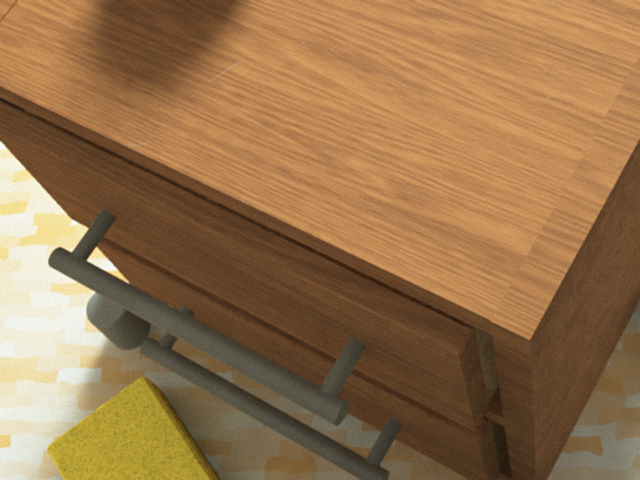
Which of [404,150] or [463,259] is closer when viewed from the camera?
[463,259]

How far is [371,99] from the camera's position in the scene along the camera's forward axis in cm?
40.5

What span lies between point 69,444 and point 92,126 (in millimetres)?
261

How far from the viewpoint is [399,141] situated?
394 mm

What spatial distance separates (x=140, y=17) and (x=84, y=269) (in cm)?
11.6

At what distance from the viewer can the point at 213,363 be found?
2.143 ft

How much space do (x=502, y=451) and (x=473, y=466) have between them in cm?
3.5

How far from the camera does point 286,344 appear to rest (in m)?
0.526

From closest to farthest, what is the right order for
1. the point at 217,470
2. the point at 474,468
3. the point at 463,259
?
the point at 463,259
the point at 474,468
the point at 217,470

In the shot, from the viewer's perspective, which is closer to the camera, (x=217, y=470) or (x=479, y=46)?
(x=479, y=46)

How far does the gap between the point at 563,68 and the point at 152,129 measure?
6.45 inches

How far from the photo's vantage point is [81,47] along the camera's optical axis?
1.461ft

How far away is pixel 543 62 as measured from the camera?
39.7 cm

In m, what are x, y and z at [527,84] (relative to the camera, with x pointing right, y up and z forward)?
(0.079, 0.059, 0.394)

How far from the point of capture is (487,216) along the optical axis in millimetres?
373

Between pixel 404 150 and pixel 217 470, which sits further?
pixel 217 470

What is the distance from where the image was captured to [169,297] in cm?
59.6

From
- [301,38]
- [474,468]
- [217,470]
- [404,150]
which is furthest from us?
[217,470]

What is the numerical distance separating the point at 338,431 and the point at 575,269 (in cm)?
28.0

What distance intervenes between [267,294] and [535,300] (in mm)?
137

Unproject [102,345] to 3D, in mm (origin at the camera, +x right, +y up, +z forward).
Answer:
(-142, -69, 674)

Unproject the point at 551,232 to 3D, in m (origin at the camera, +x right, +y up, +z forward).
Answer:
(0.082, 0.003, 0.365)

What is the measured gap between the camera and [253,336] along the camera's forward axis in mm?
557
